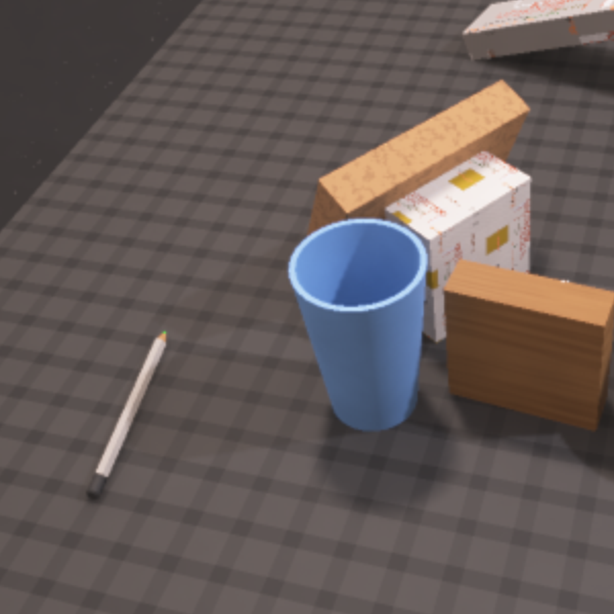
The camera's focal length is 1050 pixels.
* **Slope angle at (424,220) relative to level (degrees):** 1°
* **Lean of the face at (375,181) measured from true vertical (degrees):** 66°
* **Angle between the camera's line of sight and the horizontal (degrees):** 43°
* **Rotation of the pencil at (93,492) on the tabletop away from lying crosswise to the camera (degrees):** 78°
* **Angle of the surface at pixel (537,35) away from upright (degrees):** 0°
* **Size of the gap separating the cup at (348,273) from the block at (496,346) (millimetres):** 10 millimetres
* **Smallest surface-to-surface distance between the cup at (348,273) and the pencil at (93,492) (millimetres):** 107 millimetres
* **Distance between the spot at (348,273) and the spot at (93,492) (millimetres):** 176 millimetres
